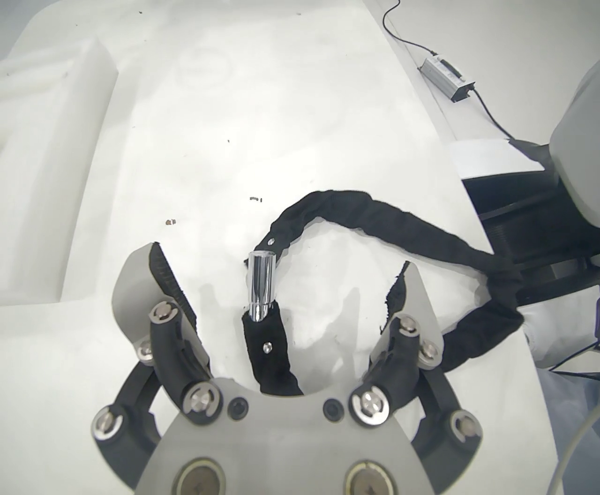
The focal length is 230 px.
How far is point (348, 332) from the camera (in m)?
0.175
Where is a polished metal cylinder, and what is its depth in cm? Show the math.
Location: (261, 288)
Edges: (259, 321), (261, 250)
Size in the image = √((261 - 259)² + (321 - 250)²) = 71 px
True size ≈ 4.9 cm
Distance = focal length × true size / size in the image = 230 × 4.9 / 71 = 15.9 cm
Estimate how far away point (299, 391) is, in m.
0.155
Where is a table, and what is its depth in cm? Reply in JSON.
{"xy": [281, 93], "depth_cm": 25.7}
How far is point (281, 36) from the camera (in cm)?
29.3
